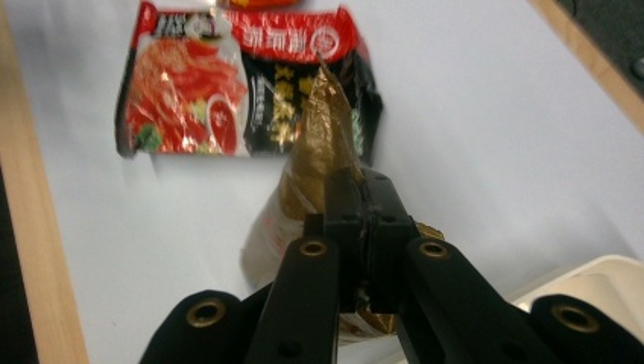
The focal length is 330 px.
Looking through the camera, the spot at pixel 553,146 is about 29.8 cm away.
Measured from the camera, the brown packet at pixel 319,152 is 10.6 cm away.
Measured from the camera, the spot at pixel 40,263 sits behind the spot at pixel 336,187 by 16.3 cm.
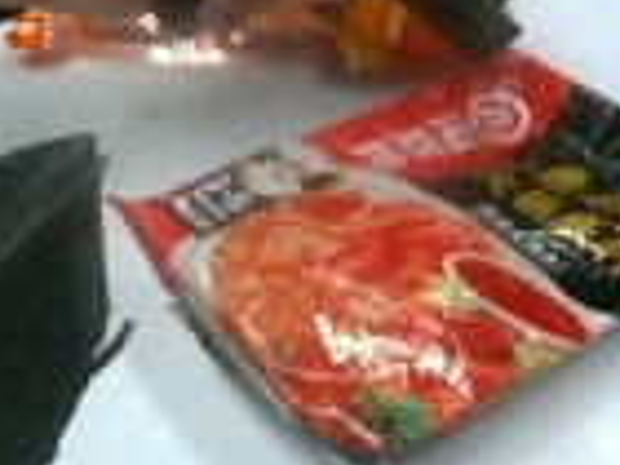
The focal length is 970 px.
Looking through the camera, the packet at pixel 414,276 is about 31.5 cm away.
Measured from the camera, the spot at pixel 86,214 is 9.0 cm away.
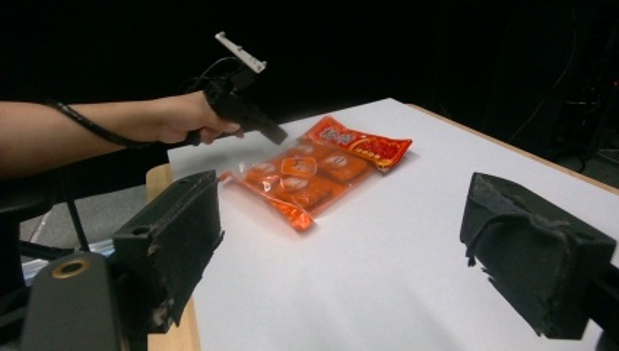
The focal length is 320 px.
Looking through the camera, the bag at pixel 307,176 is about 44.8 cm away.
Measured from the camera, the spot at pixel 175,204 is 7.5 cm away.
